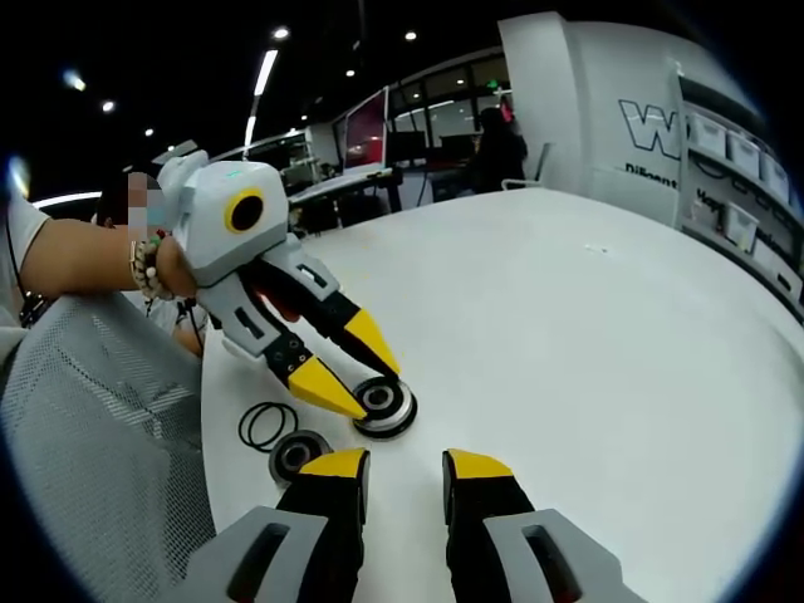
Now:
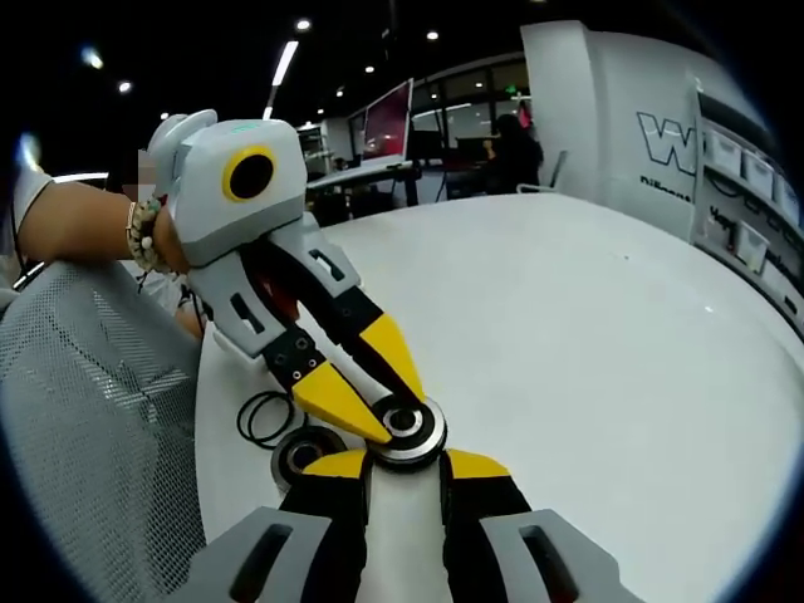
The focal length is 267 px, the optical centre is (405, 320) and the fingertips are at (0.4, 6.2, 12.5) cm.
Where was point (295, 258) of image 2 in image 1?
[285, 272]
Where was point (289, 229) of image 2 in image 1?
[278, 249]
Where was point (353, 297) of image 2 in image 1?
[336, 299]
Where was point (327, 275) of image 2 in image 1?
[312, 283]
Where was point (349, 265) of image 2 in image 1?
[330, 274]
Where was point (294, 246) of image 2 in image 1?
[283, 263]
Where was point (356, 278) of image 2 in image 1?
[336, 284]
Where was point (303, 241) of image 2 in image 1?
[289, 258]
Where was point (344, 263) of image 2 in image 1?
[325, 273]
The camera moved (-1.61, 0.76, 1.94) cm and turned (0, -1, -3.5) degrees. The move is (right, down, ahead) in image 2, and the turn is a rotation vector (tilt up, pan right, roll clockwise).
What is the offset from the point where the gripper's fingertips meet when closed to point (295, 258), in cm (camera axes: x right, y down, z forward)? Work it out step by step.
Match in image 1: (285, 272)
Lens distortion: small
Without the rotation = (285, 272) rotated by (0, 1, 3.5) degrees = (294, 265)
Parallax in y = 265 − 258 = 7 px, too small to triangulate
Estimated depth ≈ 13.5 cm
Right of the camera ≈ -6.0 cm
Down from the camera ≈ -3.4 cm
Offset = (right, down, depth) − fingertips = (-6.0, -3.4, 13.5) − (0.4, 6.2, 12.5) = (-6.4, -9.6, 1.0) cm
Would the fingertips close on that exact spot? no
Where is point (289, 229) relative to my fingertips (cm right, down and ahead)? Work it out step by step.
Match in image 1: (278, 249)
Lens distortion: too large to triangulate
Estimated depth ≈ 14.1 cm
Right of the camera ≈ -6.9 cm
Down from the camera ≈ -5.4 cm
Offset = (right, down, depth) − fingertips = (-6.9, -5.4, 14.1) − (0.4, 6.2, 12.5) = (-7.3, -11.6, 1.6) cm
Would the fingertips close on that exact spot? no
